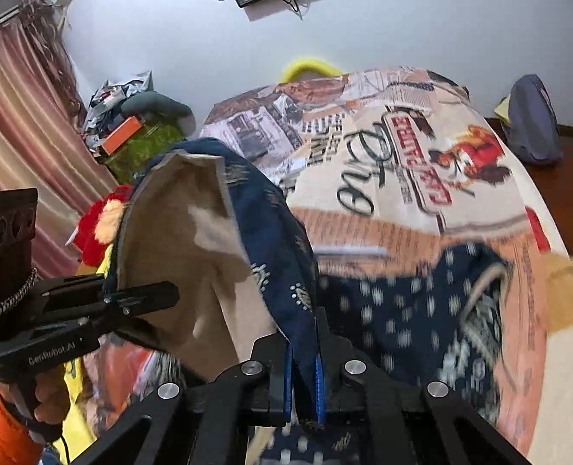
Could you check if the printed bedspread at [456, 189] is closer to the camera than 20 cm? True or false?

false

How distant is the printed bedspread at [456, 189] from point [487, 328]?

About 25.0 cm, straight-line.

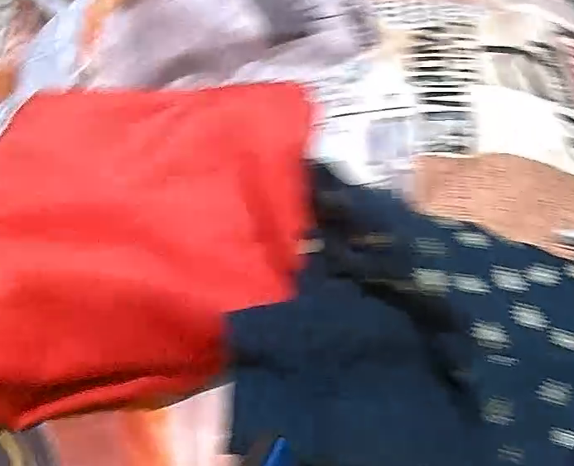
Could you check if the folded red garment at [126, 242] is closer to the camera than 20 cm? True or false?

false

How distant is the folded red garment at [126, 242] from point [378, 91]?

About 25.3 cm, straight-line.

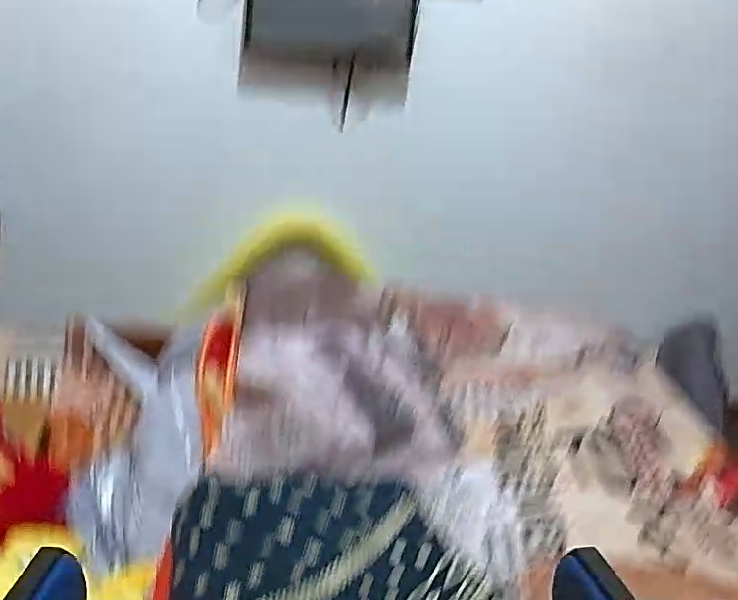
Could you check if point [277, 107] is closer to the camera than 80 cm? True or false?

false

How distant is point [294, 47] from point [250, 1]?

About 15.7 cm, straight-line.

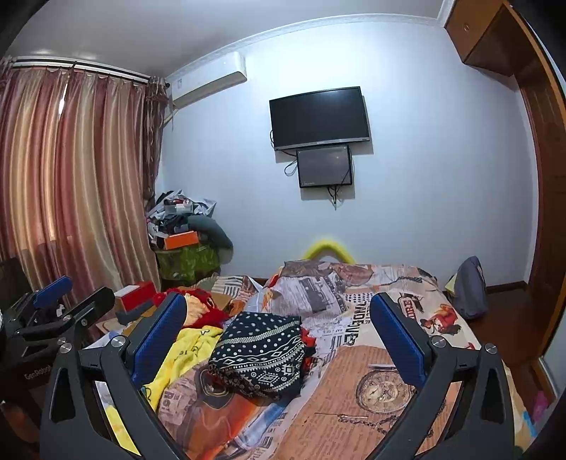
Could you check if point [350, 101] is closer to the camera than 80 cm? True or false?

false

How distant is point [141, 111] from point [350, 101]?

About 201.8 cm, straight-line.

